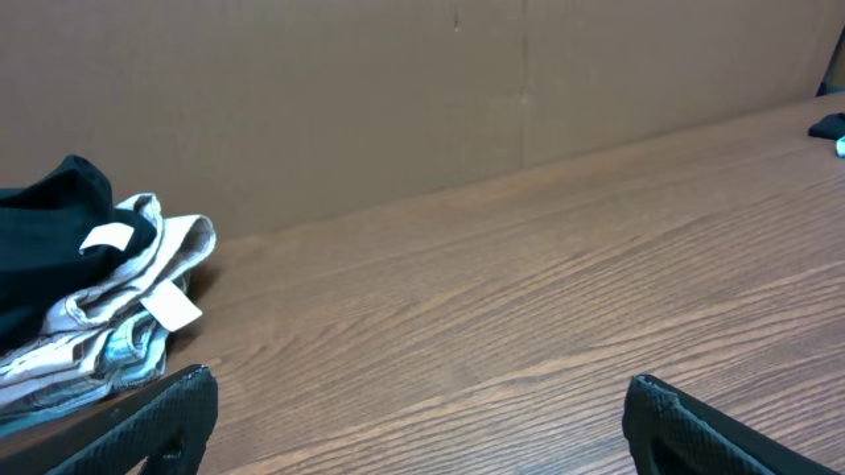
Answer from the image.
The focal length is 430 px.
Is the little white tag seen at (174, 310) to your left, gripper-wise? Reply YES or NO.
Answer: YES.
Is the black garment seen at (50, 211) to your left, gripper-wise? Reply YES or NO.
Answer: YES.
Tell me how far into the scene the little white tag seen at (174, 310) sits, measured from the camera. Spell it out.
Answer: Three hundred ninety-one millimetres.
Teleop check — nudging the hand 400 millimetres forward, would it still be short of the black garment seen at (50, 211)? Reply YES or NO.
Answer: NO.
